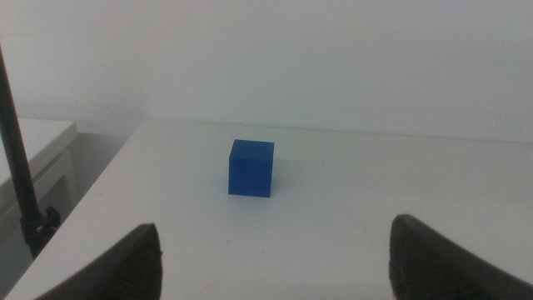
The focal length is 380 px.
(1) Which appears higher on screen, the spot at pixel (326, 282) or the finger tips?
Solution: the finger tips
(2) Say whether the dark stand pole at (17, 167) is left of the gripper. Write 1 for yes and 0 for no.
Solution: 1
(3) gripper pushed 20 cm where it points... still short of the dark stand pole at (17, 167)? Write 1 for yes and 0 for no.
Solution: 1
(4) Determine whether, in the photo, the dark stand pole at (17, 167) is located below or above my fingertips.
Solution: above
